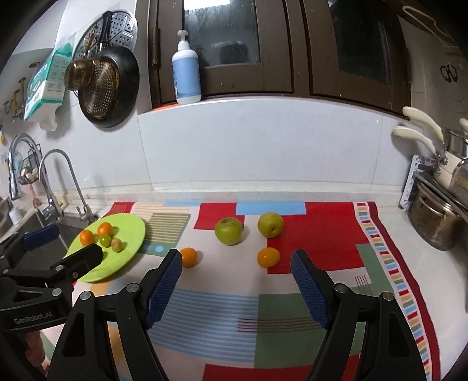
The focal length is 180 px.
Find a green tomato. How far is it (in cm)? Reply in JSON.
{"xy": [104, 240], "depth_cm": 30.4}
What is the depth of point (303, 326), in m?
0.180
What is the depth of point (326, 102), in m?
0.314
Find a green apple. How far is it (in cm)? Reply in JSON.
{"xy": [228, 229], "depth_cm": 30.6}
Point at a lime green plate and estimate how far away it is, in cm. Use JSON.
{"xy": [129, 226], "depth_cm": 36.8}
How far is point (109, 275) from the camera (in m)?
0.253
